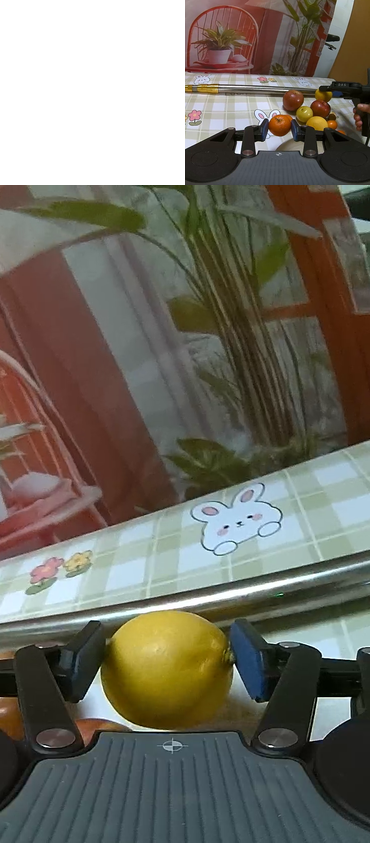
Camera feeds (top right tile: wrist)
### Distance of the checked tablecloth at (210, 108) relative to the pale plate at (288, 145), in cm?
22.7 cm

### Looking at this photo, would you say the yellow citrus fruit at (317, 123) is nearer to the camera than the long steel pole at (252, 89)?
yes

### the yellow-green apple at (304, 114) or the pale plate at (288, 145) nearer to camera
the pale plate

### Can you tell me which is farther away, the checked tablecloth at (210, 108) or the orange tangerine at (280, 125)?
the checked tablecloth

